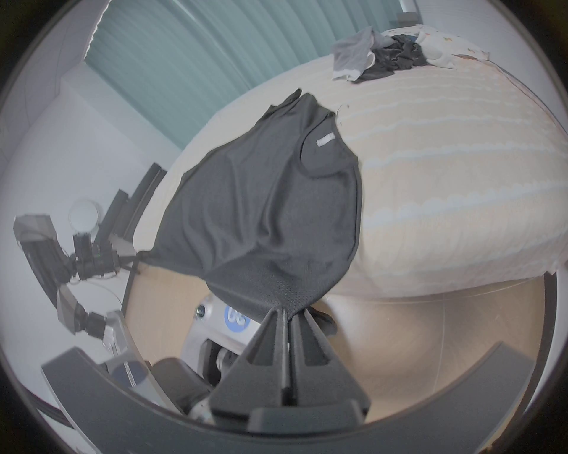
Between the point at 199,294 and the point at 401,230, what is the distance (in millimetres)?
1068

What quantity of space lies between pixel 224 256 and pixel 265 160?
0.643 ft

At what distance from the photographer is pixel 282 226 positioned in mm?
197

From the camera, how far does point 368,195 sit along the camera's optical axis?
0.522 feet

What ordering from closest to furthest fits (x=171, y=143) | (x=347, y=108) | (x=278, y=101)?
(x=347, y=108), (x=278, y=101), (x=171, y=143)

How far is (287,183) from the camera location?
227 mm

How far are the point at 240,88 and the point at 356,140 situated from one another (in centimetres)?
182.0

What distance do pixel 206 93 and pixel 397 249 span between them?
2.174 m

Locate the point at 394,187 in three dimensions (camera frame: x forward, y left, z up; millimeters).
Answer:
(146, -124, 44)

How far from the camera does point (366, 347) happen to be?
37.1 centimetres

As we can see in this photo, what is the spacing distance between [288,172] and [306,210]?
84 mm

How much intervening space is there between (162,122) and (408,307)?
303.4 cm

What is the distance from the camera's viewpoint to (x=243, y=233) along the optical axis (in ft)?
0.759

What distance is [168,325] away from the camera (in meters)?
0.901

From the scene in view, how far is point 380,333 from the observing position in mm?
371

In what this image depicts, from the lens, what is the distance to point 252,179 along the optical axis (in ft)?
0.900

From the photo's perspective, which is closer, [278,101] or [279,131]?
[279,131]

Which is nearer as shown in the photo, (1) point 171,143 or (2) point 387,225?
(2) point 387,225

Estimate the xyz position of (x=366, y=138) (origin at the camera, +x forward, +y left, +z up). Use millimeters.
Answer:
(199, -128, 136)

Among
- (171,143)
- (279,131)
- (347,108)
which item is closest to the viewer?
(347,108)

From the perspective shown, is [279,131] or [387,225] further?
[279,131]

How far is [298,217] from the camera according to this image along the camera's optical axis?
190 millimetres

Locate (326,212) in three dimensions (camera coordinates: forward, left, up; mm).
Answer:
(174, -50, 17)
